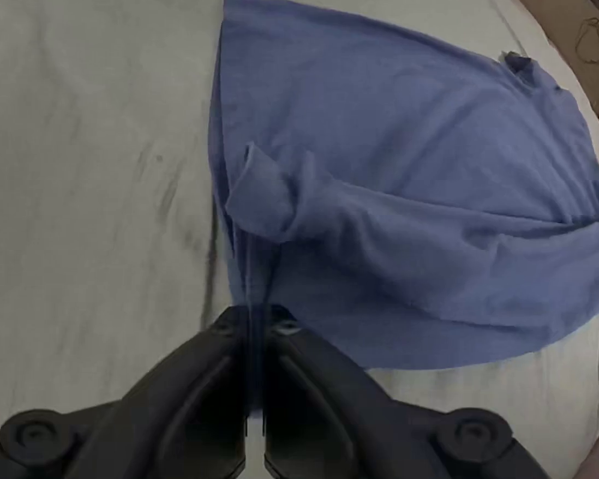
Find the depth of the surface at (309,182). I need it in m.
0.201 m
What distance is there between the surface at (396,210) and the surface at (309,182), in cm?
7.1 cm
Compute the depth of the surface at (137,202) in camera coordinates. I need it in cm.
16.2 cm
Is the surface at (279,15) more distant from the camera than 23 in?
no
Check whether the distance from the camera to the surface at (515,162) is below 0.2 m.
no
